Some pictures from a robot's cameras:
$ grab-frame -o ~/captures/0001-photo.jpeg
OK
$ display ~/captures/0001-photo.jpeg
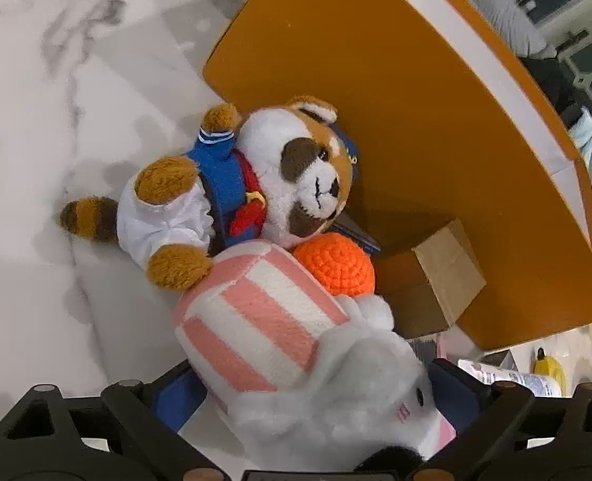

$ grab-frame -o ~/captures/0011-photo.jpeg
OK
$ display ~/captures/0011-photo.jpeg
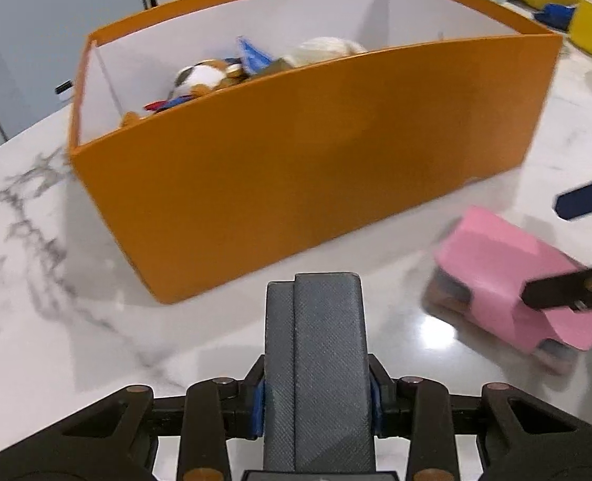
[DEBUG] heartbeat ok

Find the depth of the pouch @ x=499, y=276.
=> approximately 188 mm
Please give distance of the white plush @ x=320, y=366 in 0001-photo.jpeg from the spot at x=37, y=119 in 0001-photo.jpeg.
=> approximately 170 mm
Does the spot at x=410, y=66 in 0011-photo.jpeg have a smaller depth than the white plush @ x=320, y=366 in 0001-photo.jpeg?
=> no
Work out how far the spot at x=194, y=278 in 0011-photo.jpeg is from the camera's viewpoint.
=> approximately 218 mm
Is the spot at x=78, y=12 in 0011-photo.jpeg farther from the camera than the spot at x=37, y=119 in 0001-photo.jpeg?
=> yes
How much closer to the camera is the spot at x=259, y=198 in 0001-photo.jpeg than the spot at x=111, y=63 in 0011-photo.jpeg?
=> 136 mm
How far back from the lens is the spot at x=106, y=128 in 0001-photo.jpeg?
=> approximately 175 mm
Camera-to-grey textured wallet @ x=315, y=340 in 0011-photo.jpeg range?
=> approximately 108 mm
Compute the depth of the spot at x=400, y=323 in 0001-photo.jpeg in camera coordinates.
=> approximately 188 mm
